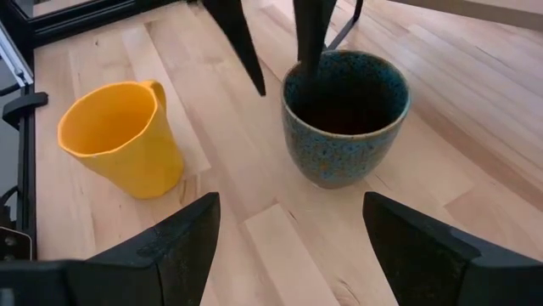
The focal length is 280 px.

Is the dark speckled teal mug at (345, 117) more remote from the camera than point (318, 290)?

Yes.

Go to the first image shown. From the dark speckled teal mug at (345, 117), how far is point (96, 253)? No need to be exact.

0.29 meters.

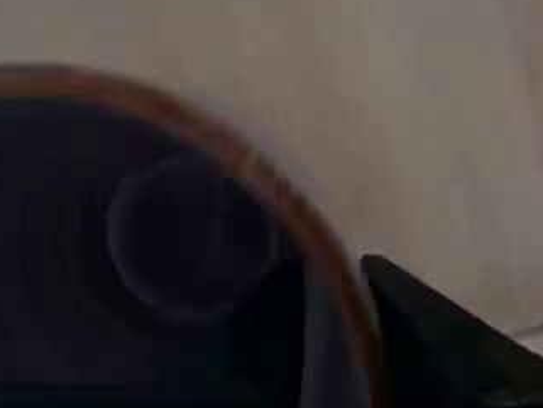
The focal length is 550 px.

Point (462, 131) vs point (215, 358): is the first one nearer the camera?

No.

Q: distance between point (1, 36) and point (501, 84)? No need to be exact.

0.14 meters.

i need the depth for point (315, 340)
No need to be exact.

0.08 meters.

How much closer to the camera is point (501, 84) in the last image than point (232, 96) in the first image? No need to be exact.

0.22 meters.

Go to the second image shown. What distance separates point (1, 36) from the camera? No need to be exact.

0.15 meters.

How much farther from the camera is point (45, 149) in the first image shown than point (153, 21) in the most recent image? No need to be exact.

0.21 meters.

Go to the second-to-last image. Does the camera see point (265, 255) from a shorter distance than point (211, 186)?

Yes.

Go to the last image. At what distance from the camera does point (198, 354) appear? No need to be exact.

0.07 meters.

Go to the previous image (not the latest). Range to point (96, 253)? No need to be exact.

0.27 meters.

